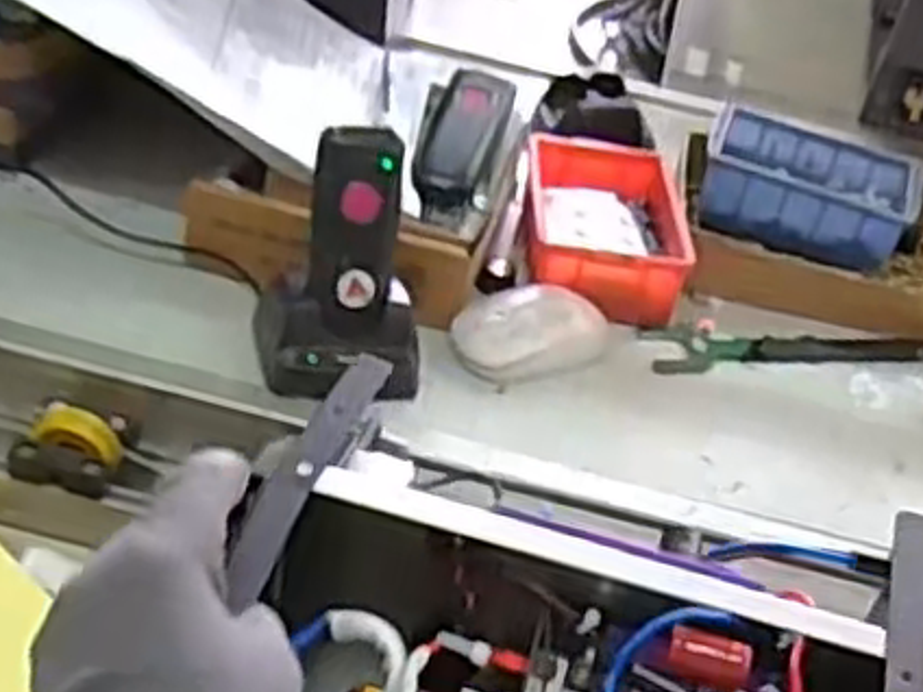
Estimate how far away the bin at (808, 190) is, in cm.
92.3
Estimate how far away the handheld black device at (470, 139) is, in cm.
89.2
